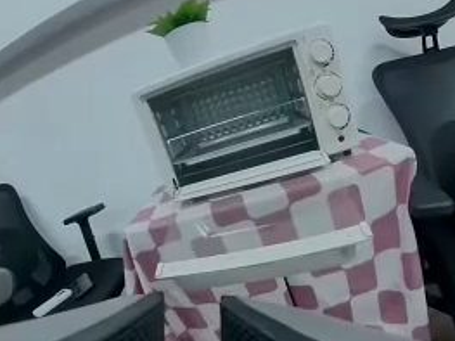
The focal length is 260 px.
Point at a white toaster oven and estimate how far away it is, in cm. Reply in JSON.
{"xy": [263, 111], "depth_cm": 70.7}
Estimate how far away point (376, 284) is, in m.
0.452
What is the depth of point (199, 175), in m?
0.575
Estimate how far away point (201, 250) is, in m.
0.498
